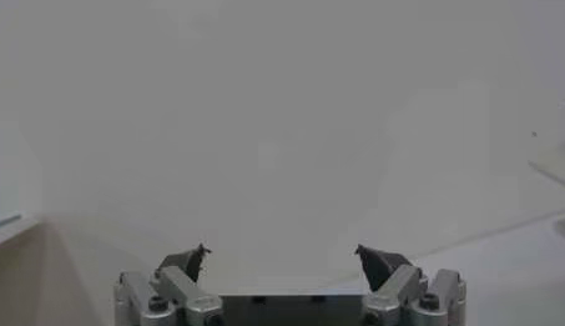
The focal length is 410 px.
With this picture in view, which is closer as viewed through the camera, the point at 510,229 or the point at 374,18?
the point at 374,18

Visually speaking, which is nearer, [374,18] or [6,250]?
[374,18]

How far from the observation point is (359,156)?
627 mm

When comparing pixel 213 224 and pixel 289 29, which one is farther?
pixel 213 224

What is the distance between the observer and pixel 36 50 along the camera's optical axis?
572mm

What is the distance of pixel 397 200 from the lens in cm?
64.4

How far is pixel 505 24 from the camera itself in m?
0.593

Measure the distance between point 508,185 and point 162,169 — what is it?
530 millimetres

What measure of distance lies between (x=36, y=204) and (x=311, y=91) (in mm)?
461

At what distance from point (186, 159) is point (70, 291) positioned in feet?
1.000

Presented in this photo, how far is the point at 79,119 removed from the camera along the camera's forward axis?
59.7cm

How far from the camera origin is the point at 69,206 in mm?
627

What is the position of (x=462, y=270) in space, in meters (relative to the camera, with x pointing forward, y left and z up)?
(0.590, -0.252, -0.150)

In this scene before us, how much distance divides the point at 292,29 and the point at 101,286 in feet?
1.668

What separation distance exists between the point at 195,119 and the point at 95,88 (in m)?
0.153

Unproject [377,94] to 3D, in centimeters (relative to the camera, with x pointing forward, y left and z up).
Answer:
(60.8, -13.8, 10.0)

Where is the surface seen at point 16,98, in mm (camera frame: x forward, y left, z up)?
(585, 395, 97)

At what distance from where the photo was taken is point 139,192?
2.055 ft

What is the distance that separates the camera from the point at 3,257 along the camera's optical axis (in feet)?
2.107

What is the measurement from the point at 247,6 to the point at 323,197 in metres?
0.302

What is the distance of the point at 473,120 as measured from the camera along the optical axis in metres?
0.622
